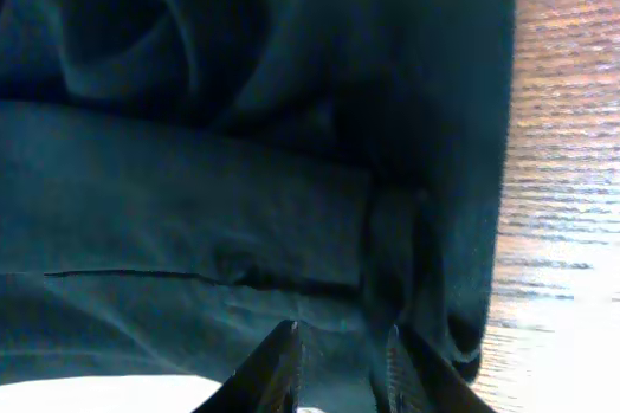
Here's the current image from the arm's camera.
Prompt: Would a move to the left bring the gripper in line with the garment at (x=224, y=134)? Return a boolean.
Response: True

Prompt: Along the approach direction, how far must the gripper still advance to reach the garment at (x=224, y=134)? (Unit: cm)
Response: 4.2 centimeters

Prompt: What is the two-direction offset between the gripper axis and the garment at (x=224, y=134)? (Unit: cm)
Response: Left by 3.6 centimeters and up by 4.1 centimeters

